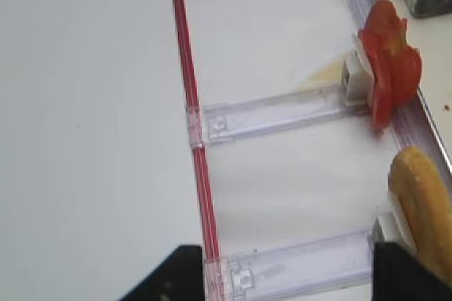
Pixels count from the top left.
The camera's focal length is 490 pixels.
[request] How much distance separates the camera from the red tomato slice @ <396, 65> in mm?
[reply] 377 millimeters
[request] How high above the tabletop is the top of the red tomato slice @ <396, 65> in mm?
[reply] 56 millimeters
